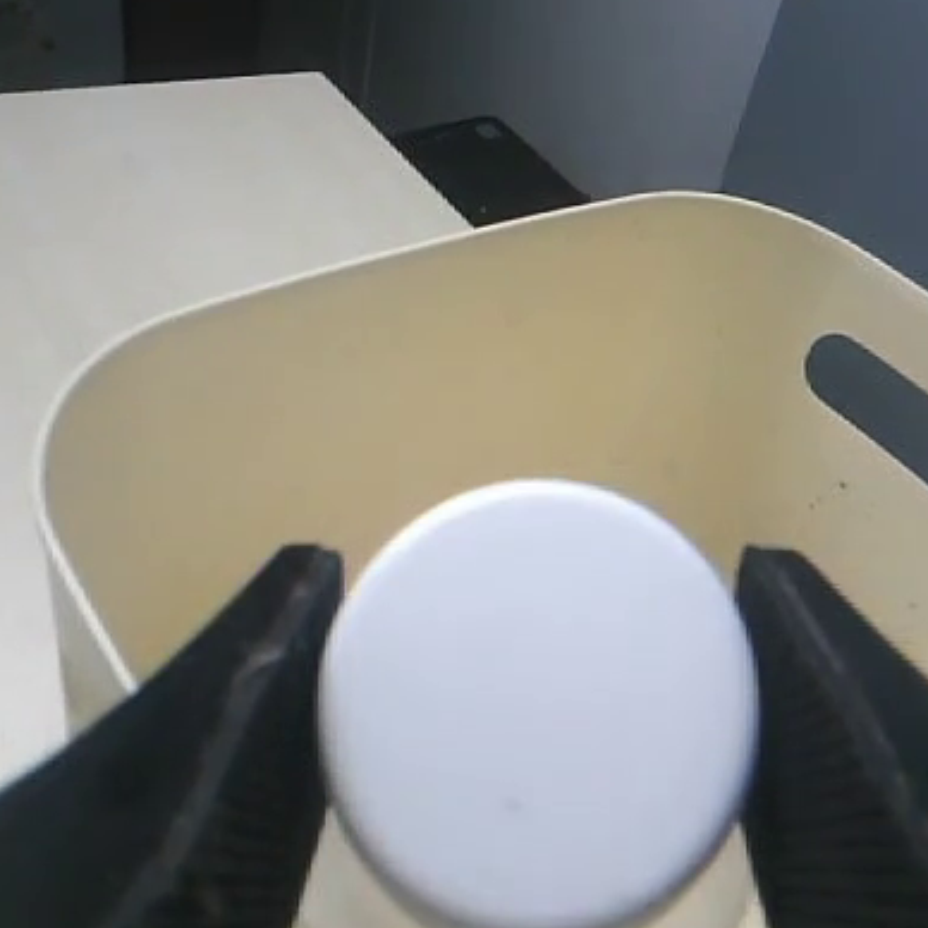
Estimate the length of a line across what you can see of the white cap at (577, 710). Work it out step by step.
Physical size: about 3.3 cm
Endpoints: (319, 710), (756, 710)
Size in the image = 756 - 319 = 437 px
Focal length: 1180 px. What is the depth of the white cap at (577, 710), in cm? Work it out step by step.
Distance from the camera = focal length * physical size / size in the image = 1180 * 3.3 / 437 = 8.9 cm
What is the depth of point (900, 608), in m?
0.358
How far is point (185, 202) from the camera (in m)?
0.543
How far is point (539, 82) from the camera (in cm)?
110.9
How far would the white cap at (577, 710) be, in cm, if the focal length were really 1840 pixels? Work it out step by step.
Distance from the camera = focal length * physical size / size in the image = 1840 * 3.3 / 437 = 13.9 cm
